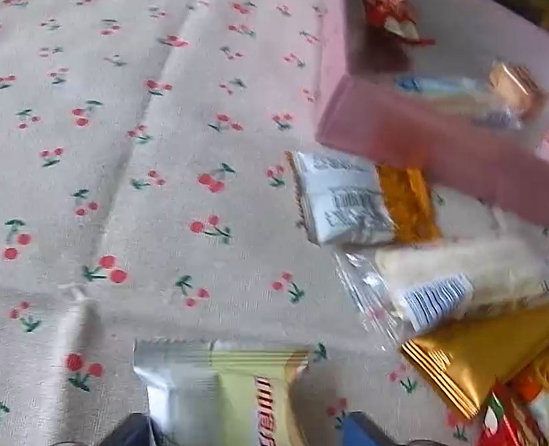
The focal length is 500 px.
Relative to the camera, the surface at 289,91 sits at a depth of 278 mm.
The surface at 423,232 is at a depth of 231 mm.
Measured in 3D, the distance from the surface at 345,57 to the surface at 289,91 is 56 mm.
